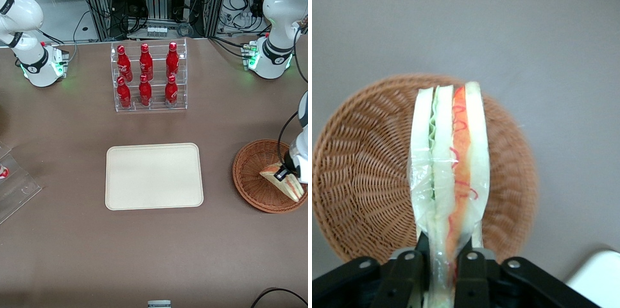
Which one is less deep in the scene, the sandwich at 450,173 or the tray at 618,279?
The sandwich
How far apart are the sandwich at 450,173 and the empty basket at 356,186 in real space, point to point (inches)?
10.9 in
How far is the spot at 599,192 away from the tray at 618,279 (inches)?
5.6 in
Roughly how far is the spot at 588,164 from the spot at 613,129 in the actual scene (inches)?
2.3 in
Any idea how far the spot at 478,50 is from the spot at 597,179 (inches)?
9.8 in
